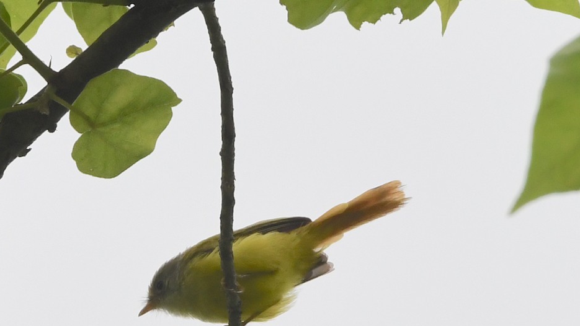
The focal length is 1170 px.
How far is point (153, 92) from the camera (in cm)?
28.5
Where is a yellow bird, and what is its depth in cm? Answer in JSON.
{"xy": [263, 261], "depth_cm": 46.6}
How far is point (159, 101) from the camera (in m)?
0.28
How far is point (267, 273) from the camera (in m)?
0.47
